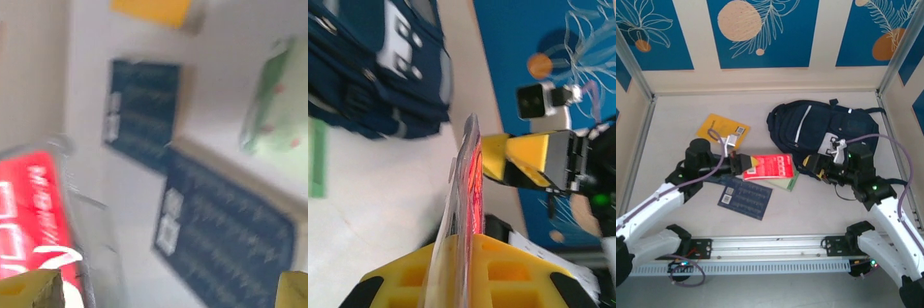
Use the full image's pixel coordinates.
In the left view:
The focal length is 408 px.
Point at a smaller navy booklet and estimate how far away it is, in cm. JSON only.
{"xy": [142, 113], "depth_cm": 50.5}
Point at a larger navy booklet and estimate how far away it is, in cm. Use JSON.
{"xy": [228, 248], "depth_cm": 35.5}
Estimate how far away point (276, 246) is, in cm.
30.9
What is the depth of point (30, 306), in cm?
7.4
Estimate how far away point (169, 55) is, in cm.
47.7
